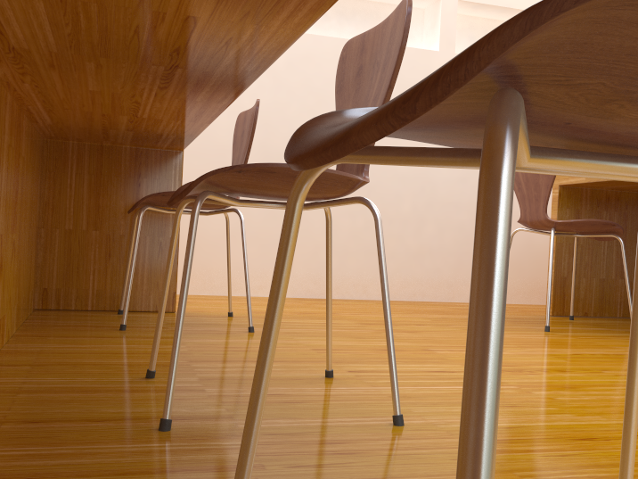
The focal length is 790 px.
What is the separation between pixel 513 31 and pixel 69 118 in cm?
195

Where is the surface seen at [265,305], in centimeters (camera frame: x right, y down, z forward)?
(-21, 26, 318)

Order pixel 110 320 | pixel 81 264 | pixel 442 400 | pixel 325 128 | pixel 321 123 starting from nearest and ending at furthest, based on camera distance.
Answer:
pixel 325 128
pixel 321 123
pixel 442 400
pixel 110 320
pixel 81 264

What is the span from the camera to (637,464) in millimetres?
1066

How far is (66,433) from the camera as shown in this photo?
1.11 m

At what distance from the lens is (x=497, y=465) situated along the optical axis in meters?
1.04

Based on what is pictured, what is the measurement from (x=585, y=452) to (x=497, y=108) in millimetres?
966

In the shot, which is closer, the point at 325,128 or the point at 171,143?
the point at 325,128

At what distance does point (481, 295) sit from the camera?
254mm

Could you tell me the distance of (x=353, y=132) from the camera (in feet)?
1.12

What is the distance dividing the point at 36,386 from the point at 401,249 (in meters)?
2.52

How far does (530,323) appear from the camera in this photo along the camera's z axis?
297 cm

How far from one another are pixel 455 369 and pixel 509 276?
2.20 m

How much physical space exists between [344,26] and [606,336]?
2050mm

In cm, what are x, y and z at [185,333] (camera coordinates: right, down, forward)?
(-37, 26, 222)

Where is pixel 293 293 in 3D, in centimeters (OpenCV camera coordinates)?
(-12, 25, 363)

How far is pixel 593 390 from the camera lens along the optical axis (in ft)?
5.31

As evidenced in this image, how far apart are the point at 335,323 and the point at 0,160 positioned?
4.28ft

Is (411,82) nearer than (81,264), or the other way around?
(81,264)

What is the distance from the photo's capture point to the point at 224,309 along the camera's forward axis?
9.69 feet

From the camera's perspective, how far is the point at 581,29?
276 millimetres

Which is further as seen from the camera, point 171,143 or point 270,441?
point 171,143

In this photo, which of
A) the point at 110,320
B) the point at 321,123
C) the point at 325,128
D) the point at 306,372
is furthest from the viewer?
the point at 110,320
